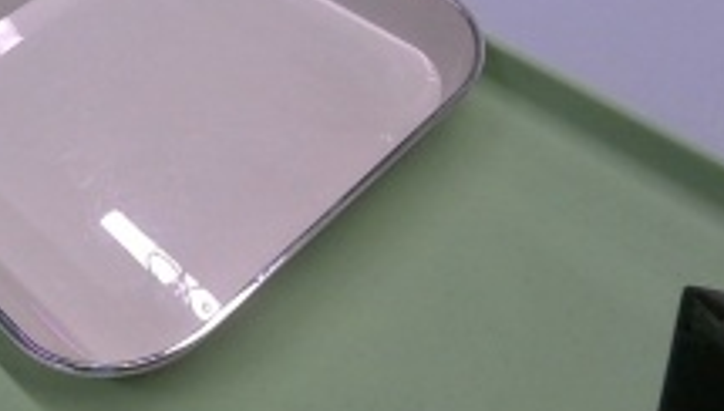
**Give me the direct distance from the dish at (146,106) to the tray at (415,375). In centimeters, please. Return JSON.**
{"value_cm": 11.2}

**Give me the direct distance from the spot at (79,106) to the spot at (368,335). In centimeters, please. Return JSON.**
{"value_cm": 11.3}

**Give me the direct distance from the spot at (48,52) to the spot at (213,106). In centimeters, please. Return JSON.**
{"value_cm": 6.0}

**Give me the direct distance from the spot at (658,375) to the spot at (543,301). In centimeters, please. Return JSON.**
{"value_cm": 2.9}

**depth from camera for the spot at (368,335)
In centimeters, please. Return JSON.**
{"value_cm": 17.5}

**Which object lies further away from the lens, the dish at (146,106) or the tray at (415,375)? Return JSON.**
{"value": "dish"}

